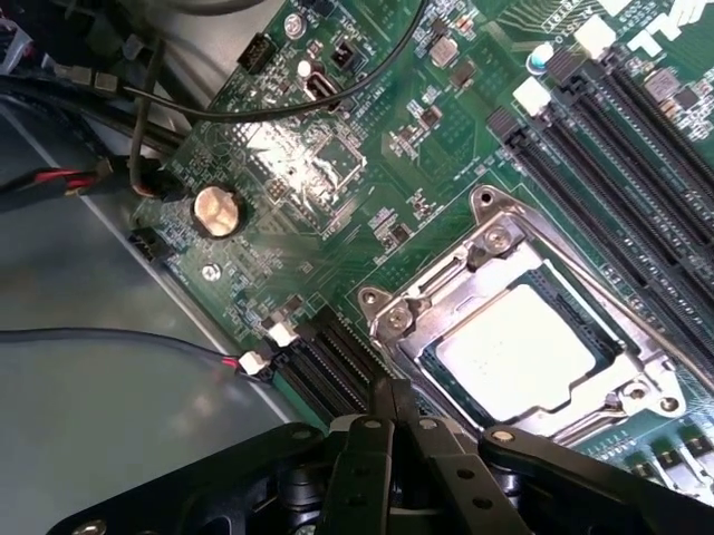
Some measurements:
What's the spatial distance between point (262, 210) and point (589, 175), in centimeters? 11.6 cm
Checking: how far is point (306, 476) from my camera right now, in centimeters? 9.6 cm
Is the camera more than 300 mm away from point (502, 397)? No
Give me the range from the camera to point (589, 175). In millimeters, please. 135 mm
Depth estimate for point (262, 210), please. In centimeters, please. 17.4 cm
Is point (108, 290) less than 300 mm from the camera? Yes
